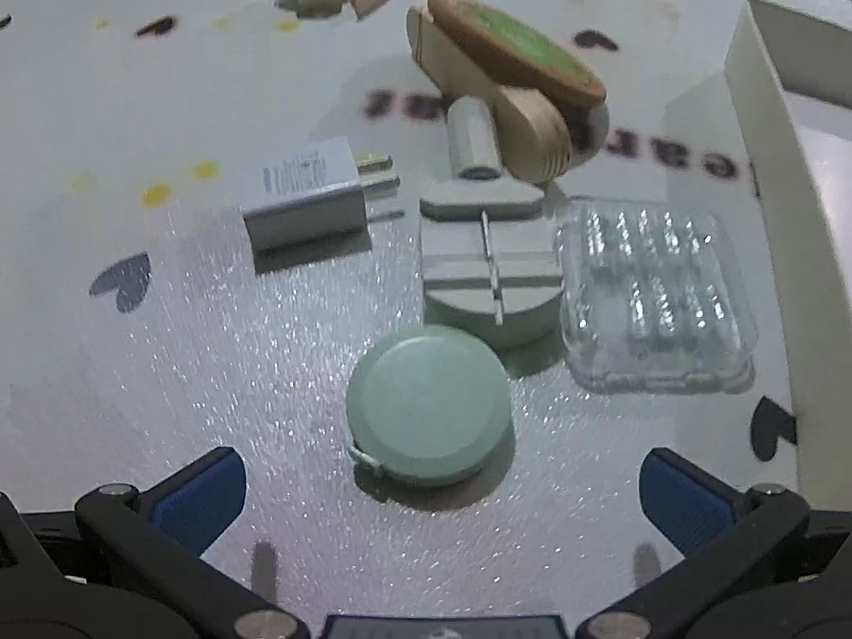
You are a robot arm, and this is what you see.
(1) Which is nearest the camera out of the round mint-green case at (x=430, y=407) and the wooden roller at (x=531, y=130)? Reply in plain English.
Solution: Between the round mint-green case at (x=430, y=407) and the wooden roller at (x=531, y=130), the one that comes first in depth is the round mint-green case.
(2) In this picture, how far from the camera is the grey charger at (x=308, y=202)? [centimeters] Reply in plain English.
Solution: The distance from the camera to the grey charger at (x=308, y=202) is 21.8cm.
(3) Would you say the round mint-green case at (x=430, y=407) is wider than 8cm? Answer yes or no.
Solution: No.
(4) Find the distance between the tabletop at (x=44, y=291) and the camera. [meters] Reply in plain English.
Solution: The camera sees the tabletop at (x=44, y=291) at a depth of 0.218m.
